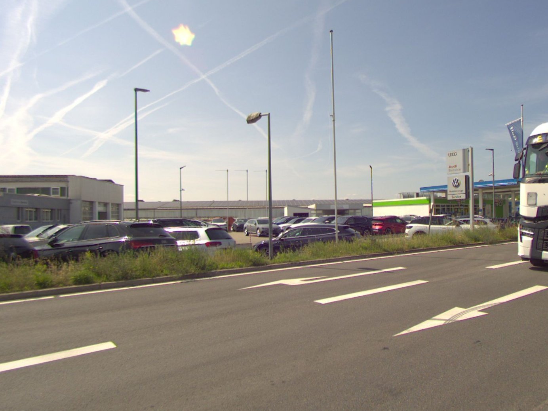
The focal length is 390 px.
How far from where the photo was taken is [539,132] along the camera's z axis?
9600 mm

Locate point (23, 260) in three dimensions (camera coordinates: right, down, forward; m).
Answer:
(-4.73, 1.01, 7.87)

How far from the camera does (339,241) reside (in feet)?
42.4

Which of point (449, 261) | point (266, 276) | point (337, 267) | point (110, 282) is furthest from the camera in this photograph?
point (449, 261)

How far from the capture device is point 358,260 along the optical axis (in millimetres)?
11342

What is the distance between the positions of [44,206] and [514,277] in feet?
154

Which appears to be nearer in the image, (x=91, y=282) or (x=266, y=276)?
(x=91, y=282)

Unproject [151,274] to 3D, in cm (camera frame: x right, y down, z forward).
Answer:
(-259, 143, 858)

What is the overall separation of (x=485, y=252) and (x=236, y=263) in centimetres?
905

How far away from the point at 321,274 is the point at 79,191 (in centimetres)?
4800

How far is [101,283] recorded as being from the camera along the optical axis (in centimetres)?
792

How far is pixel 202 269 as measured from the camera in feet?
30.2

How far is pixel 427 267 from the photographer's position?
10.1 m

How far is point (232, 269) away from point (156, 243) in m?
1.96

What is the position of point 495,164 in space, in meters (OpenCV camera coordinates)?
(22.96, -4.09, 39.09)

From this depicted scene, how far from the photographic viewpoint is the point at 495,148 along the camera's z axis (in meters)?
39.1

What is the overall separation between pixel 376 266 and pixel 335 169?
4.66 m

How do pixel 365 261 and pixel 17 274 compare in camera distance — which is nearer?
pixel 17 274

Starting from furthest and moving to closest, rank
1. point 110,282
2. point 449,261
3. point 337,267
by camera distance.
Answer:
point 449,261 > point 337,267 > point 110,282

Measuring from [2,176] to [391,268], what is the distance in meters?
55.2

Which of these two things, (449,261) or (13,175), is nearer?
(449,261)

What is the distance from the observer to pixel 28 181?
4991 centimetres

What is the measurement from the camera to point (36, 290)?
23.9 ft
